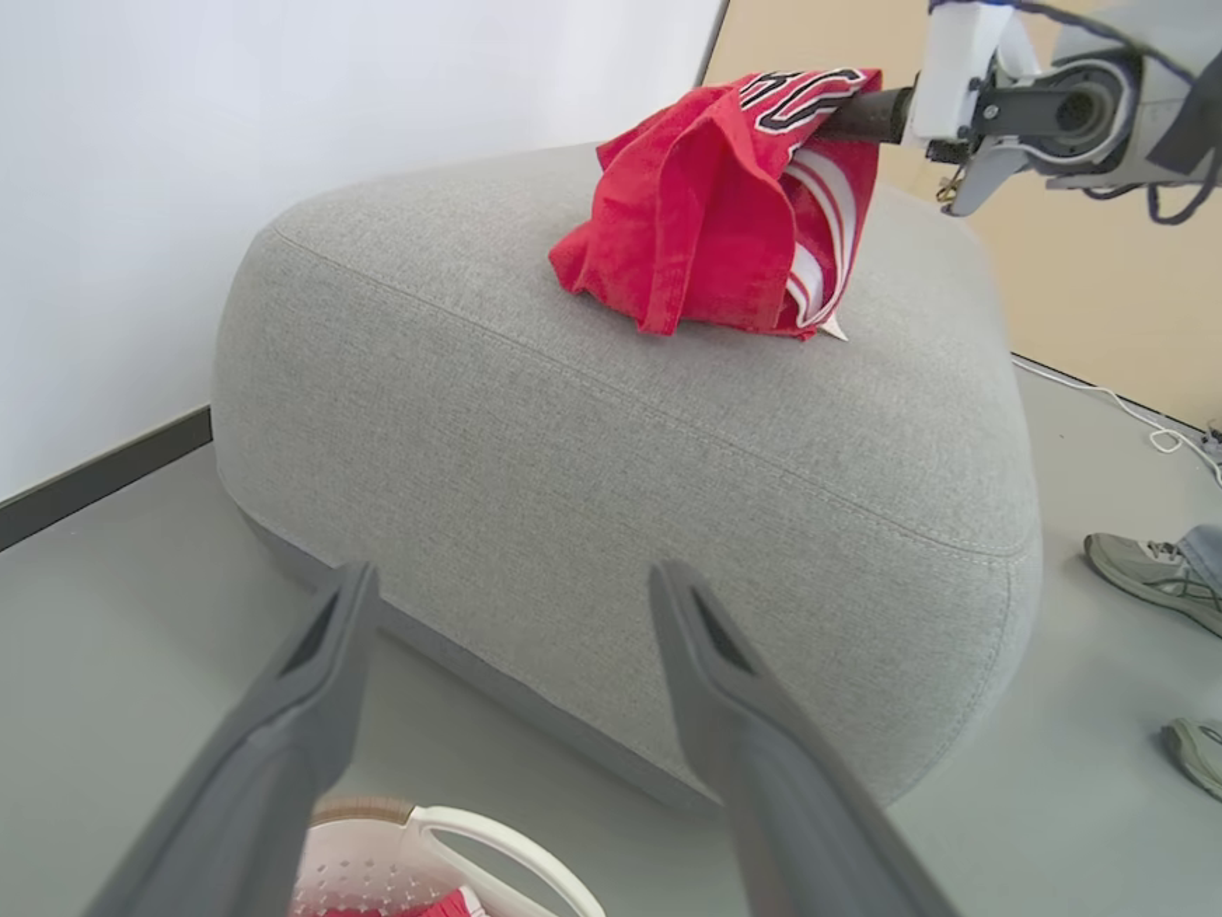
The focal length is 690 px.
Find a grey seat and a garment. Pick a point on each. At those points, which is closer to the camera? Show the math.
Grey seat: pixel (475, 439), depth: about 40.0 cm
Garment: pixel (718, 236), depth: about 33.6 cm
Compare the depths: 33.6 < 40.0
Closer to the camera: garment
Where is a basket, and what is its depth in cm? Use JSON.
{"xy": [376, 864], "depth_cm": 34.6}
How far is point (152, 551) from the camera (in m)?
0.629
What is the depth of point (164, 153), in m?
0.561
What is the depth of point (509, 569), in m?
0.421
